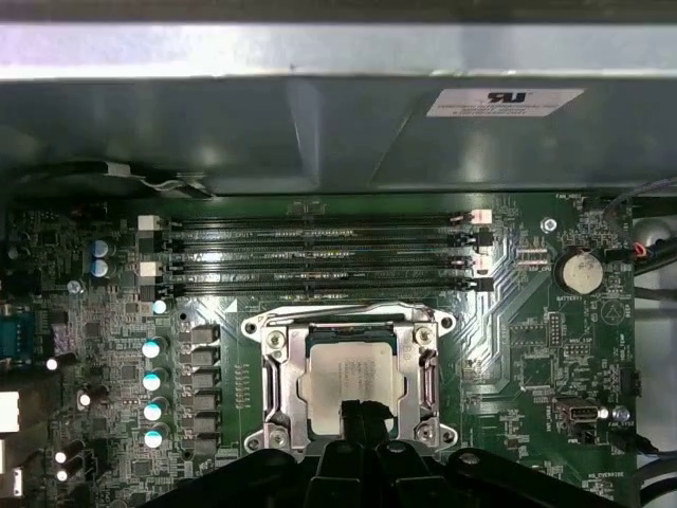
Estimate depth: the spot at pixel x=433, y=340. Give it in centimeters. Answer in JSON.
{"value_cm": 19.9}

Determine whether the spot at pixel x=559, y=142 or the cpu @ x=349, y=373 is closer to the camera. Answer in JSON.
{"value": "spot at pixel x=559, y=142"}

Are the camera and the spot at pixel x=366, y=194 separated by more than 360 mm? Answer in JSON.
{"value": false}

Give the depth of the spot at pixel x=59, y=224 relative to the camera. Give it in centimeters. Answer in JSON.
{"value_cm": 19.8}

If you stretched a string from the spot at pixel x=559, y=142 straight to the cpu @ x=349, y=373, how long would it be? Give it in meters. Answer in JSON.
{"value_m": 0.127}

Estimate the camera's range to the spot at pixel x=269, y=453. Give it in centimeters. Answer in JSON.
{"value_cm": 10.9}

